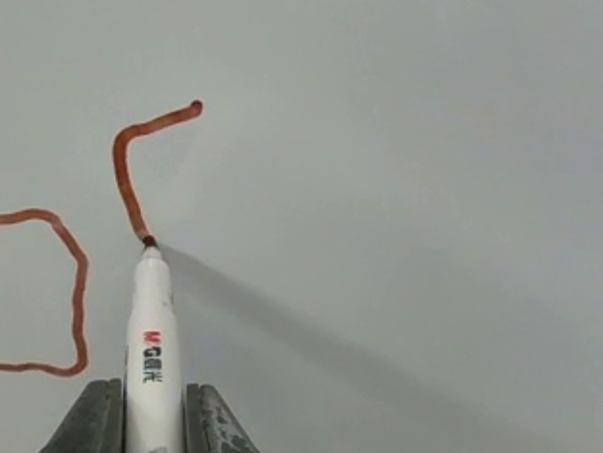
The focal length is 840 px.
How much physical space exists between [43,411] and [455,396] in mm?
105

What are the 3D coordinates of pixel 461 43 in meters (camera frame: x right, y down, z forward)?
(0.030, -0.035, 0.170)

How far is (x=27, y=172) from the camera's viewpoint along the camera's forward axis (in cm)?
18.2

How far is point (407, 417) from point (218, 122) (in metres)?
0.09

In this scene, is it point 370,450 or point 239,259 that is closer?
point 239,259

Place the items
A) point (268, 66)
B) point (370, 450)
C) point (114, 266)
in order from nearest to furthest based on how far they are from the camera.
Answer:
point (268, 66) → point (114, 266) → point (370, 450)

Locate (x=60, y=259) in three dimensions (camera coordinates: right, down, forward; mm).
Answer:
(-57, 8, 192)

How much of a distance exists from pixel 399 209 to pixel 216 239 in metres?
0.04

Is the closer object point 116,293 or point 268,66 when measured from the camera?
point 268,66

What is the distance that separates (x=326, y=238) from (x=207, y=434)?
8.4cm

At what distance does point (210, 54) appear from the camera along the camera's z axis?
17.0cm

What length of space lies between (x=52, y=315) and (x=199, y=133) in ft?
0.20

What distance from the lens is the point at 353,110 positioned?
0.17m

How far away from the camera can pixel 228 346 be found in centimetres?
20.2

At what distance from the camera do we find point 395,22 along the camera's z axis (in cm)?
16.8

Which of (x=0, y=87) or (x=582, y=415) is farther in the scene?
(x=582, y=415)

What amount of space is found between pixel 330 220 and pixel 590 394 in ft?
0.25

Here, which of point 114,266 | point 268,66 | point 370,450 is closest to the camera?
point 268,66

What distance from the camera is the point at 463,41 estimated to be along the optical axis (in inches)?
6.68

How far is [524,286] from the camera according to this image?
0.19m

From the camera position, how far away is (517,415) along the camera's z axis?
209 millimetres

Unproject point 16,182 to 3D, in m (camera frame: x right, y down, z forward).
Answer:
(-0.065, -0.010, 0.183)

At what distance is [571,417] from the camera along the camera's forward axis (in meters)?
0.21
